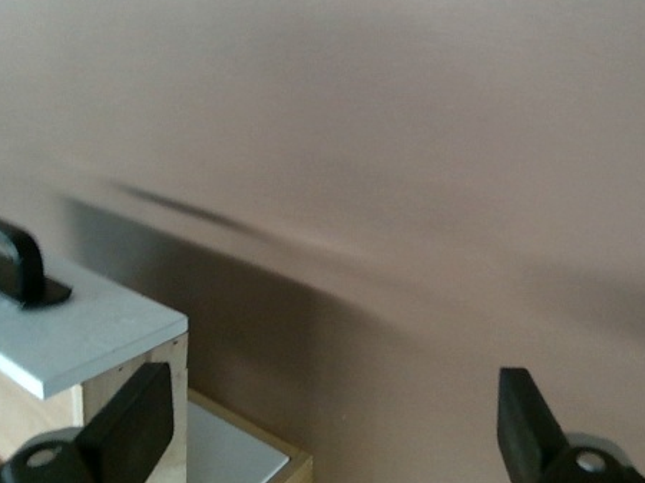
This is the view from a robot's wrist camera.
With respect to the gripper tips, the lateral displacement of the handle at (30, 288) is 17 cm to the left.
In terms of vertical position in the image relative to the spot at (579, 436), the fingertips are further up.
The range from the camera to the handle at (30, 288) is 30 cm.
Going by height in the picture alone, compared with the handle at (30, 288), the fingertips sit lower.
